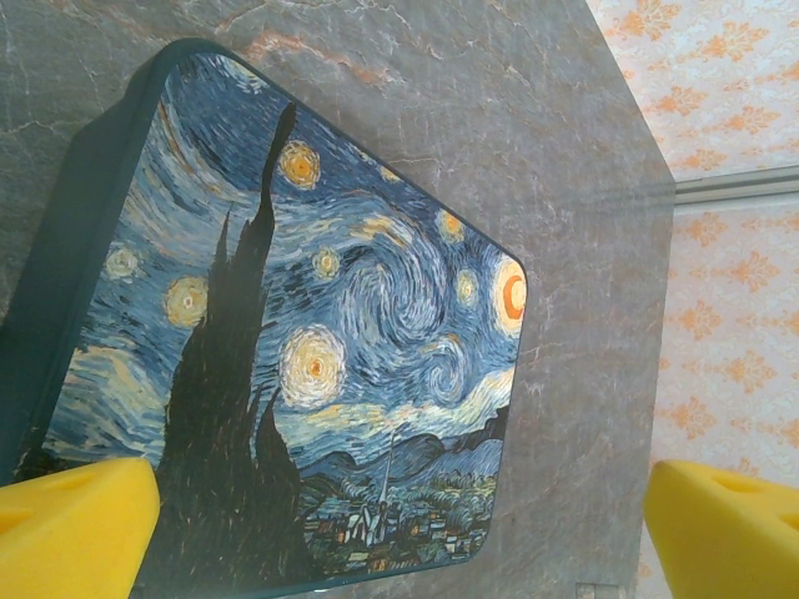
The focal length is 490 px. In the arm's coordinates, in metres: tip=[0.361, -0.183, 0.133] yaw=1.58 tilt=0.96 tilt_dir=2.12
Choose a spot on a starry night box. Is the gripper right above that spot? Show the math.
Starry night box: at (247, 311)
Spot straight below the gripper: (261, 438)
Error right in the image ≈ -0.003 m
Error up in the image ≈ 0.032 m
Image right, in the arm's axes = (cos(yaw), sin(yaw)) = (cos(1.58), sin(1.58)) = (-0.009, 1.000)
Image up, in the arm's axes = (-sin(yaw), cos(yaw)) = (-1.000, -0.009)
Move = error right · image right + error up · image up = -0.003 · (-0.009, 1.000) + 0.032 · (-1.000, -0.009) = (-0.032, -0.003) m
Target = tip + move = (0.361, -0.183) + (-0.032, -0.003) = (0.329, -0.186) m
Distance to move = √((-0.032)² + (-0.003)²) = 0.032 m
Lined up (within 0.02 m)? 0.032 ≥ 0.02, so no
